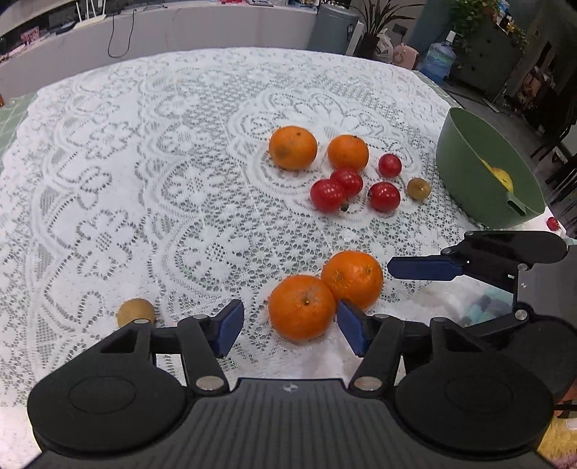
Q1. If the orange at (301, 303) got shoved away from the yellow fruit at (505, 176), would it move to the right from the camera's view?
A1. No.

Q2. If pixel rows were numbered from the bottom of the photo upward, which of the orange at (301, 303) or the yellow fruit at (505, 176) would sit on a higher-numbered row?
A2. The yellow fruit.

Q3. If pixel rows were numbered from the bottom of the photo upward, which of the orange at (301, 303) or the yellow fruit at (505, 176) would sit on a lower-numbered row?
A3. The orange.

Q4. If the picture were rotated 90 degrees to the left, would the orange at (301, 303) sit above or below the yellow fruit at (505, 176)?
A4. Below.

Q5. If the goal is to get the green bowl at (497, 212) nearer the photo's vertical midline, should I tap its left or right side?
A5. Right.

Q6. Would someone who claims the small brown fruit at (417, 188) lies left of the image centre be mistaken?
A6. Yes.

